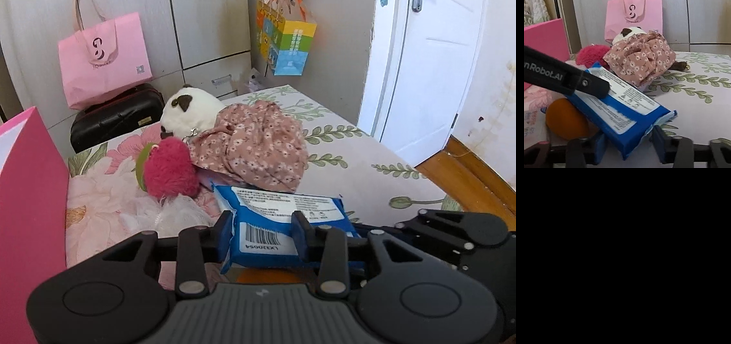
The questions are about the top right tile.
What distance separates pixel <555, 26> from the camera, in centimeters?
38.4 cm
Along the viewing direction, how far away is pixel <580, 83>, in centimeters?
12.7 cm
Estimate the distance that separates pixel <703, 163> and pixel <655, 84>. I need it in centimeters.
15.3 cm
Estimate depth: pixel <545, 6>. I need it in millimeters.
1081 mm
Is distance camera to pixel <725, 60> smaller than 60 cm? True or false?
true
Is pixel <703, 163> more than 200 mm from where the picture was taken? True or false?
false
